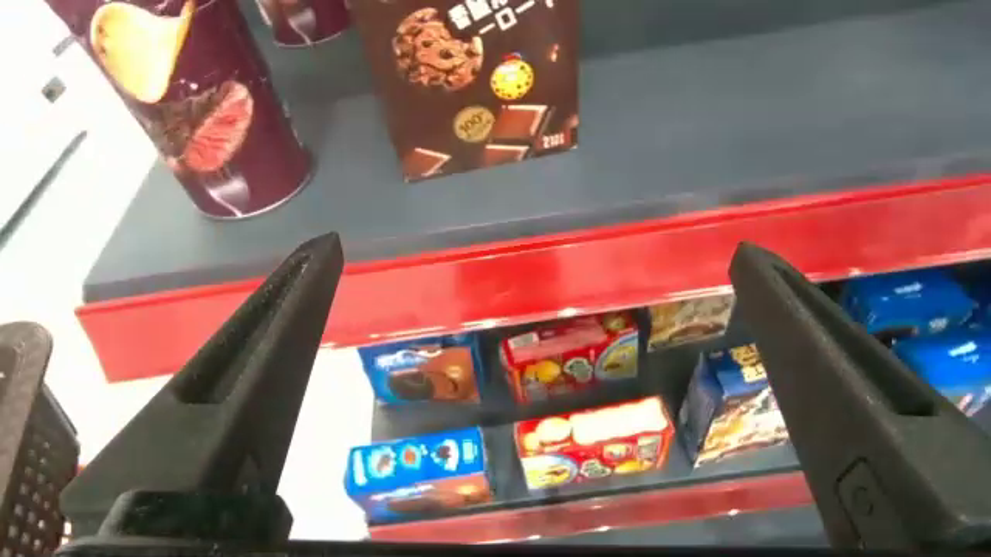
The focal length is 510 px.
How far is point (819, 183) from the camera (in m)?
0.209
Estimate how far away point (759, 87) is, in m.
0.258
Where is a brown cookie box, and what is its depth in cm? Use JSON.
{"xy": [442, 44], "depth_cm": 19.8}
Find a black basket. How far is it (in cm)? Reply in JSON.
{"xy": [39, 447], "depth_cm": 27.5}
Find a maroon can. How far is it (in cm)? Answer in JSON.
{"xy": [174, 48], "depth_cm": 18.8}
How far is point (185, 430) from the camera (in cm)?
7.2
